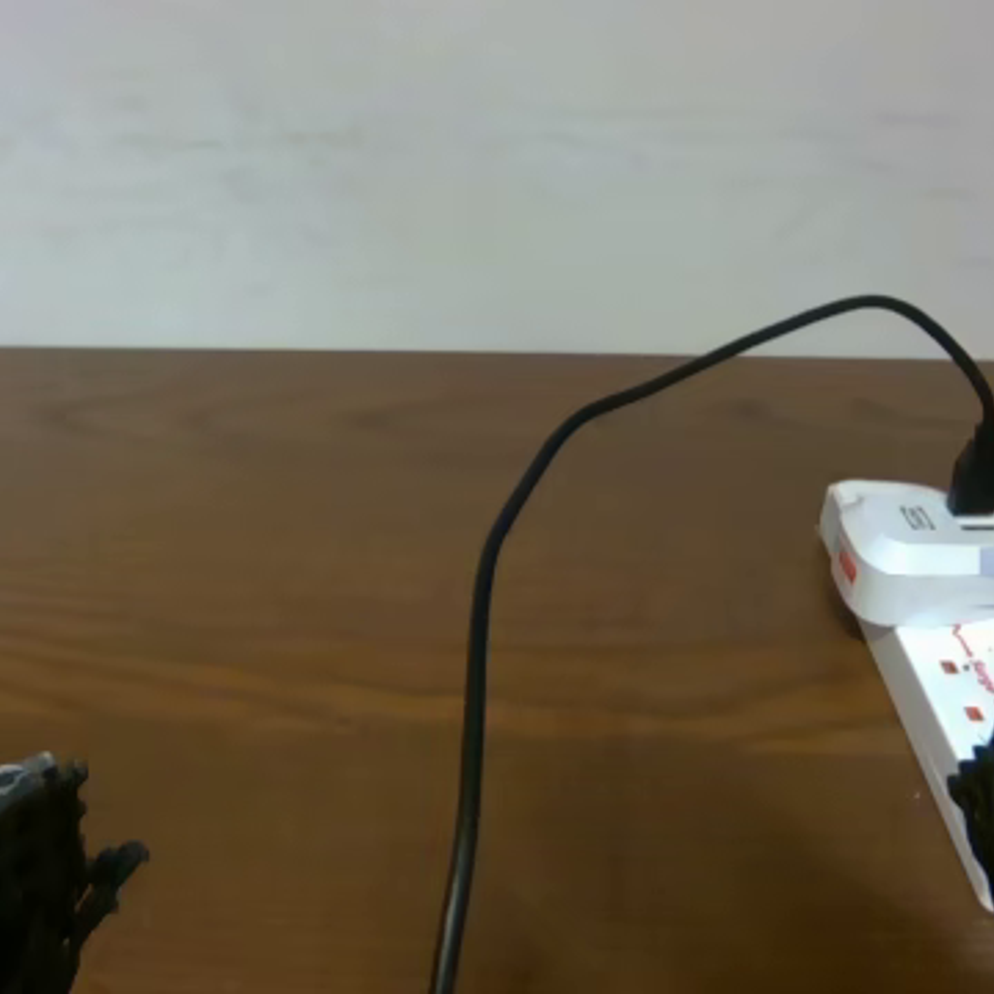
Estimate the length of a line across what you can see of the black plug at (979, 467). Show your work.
Physical size ≈ 3.5 cm
Endpoints: (970, 515), (989, 423)
Size in the image = √((989 - 970)² + (515 - 423)²) = 94 px
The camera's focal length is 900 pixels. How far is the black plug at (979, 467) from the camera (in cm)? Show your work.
Distance from the camera = focal length × physical size / size in the image = 900 × 3.5 / 94 = 33.5 cm
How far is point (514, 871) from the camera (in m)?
0.28
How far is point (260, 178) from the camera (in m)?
0.58
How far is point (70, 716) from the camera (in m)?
0.34
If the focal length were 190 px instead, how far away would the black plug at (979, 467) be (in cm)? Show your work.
Distance from the camera = focal length × physical size / size in the image = 190 × 3.5 / 94 = 7.1 cm
